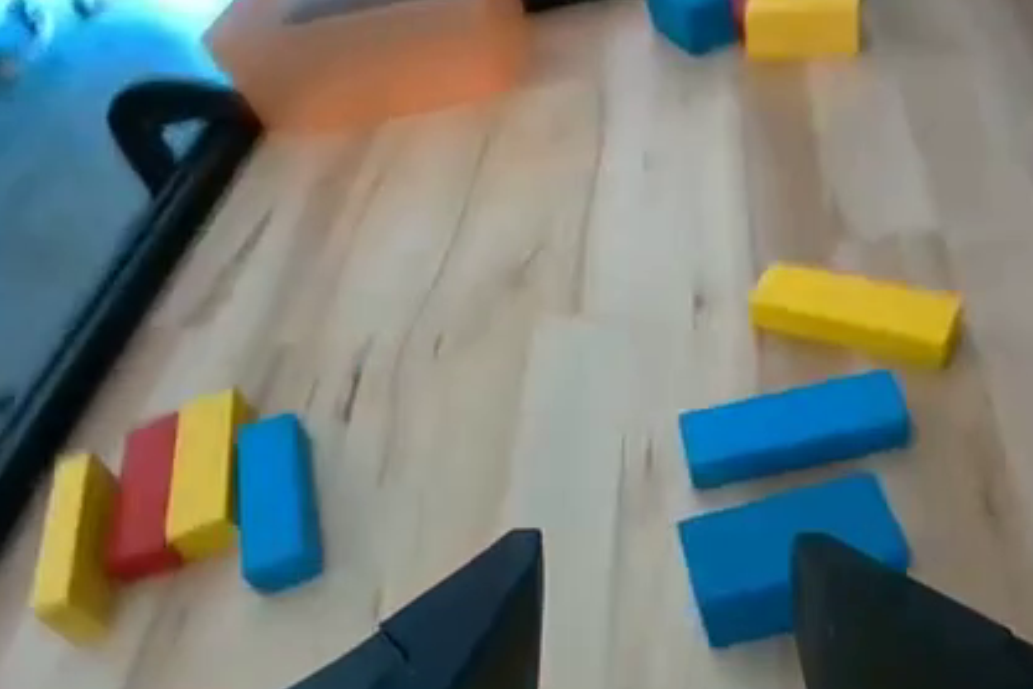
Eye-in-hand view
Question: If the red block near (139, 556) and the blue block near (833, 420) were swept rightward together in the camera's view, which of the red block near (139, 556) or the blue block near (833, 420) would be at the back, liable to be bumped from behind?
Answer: The red block.

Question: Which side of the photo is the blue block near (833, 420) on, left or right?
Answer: Right.

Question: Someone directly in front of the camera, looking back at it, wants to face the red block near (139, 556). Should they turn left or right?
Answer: Right.

